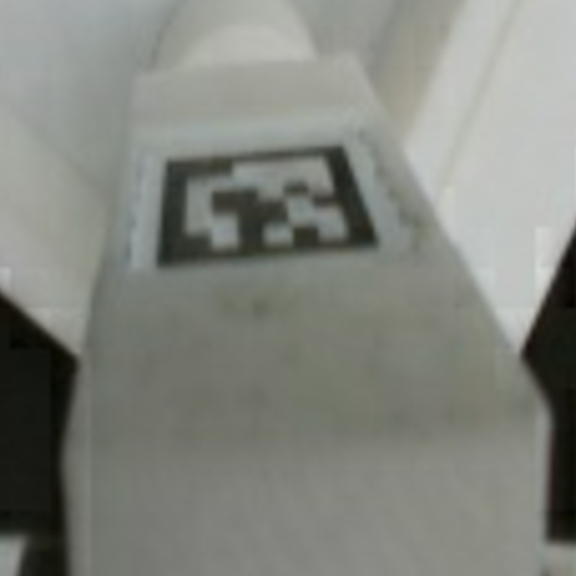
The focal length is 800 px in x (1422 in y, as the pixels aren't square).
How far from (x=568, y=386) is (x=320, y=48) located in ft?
0.22

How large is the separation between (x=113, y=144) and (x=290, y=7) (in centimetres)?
3.6

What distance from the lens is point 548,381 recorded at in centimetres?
17.1

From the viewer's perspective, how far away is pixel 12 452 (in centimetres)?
16.0

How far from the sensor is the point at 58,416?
159 mm

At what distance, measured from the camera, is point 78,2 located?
0.455 ft

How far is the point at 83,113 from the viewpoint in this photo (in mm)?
143

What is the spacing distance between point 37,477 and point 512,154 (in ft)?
0.32

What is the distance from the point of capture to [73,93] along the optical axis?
14.2 centimetres

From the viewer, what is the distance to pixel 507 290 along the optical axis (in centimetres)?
13.4

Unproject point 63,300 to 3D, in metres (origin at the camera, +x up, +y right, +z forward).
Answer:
(-0.001, -0.035, 0.123)

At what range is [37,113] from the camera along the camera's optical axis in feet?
0.47

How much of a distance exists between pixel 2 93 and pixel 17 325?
0.03 metres

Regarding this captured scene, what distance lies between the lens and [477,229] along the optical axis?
0.13 m

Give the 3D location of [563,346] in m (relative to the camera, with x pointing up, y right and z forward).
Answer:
(-0.006, 0.056, 0.170)

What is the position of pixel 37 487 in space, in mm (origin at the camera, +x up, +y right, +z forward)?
(-23, -51, 163)
